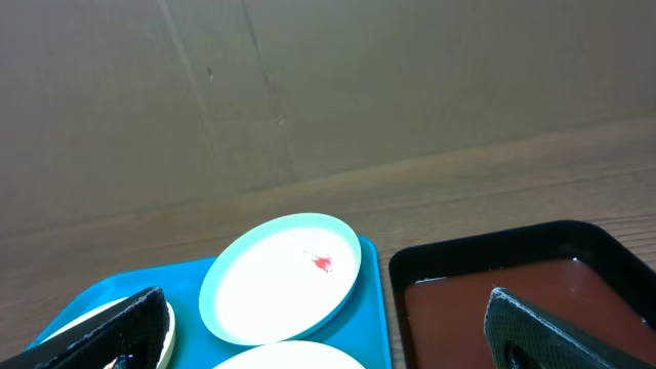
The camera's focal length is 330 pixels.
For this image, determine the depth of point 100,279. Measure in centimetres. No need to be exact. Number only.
51
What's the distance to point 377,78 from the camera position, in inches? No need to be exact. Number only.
22
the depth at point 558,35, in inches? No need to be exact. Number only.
20
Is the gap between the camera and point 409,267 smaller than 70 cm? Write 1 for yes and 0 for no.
1
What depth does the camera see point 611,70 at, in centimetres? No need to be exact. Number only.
51
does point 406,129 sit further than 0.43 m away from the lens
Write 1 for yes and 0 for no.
1
